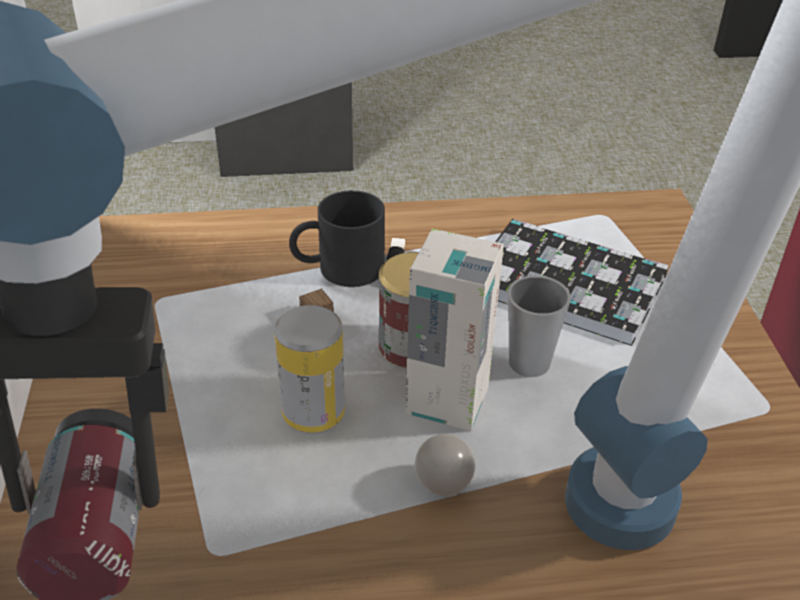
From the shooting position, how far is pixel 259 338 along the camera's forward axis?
1089mm

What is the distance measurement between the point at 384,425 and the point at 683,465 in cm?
30.7

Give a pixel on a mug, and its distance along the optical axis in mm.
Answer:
(347,246), 1122 mm

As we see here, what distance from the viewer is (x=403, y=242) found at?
1207 millimetres

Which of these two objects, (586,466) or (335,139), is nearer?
(586,466)

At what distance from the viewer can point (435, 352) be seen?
933 mm

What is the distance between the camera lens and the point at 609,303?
111.5cm

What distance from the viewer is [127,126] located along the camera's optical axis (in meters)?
0.433

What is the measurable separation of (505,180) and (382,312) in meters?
2.082

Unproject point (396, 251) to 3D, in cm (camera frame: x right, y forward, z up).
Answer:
(-0.4, 118.9, 6.0)

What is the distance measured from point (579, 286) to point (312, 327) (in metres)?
0.370

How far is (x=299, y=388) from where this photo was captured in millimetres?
936

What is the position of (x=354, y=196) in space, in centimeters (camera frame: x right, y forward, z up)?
(-5.5, 116.9, 12.6)

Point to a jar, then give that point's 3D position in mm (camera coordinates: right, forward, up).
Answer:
[83,511], at (-182, 553, -122)

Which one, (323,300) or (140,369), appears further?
(323,300)

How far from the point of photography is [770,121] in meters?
0.652

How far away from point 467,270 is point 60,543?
1.489 feet

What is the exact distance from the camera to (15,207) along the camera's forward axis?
1.373 ft

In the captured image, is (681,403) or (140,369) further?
(681,403)
